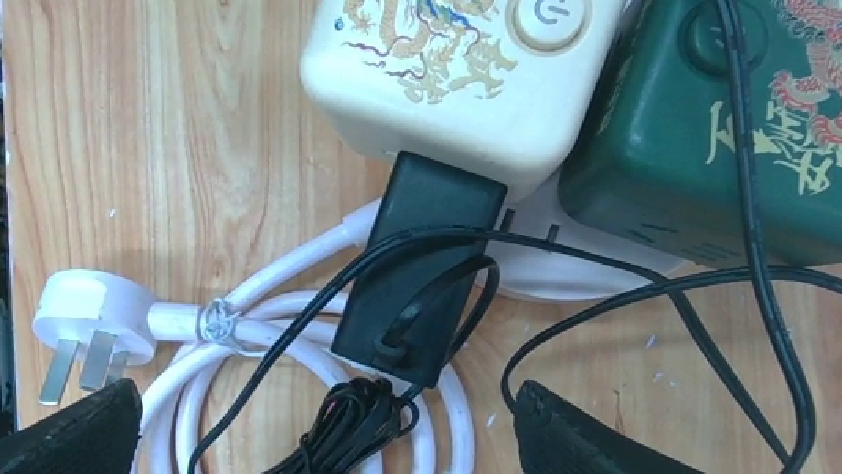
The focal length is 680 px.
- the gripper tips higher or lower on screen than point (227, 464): higher
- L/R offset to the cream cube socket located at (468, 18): right 2.7 centimetres
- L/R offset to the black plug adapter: right 2.4 centimetres
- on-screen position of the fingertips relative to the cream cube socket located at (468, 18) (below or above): below
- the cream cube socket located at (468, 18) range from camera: 12.6 centimetres
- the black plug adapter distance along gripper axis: 3.0 centimetres
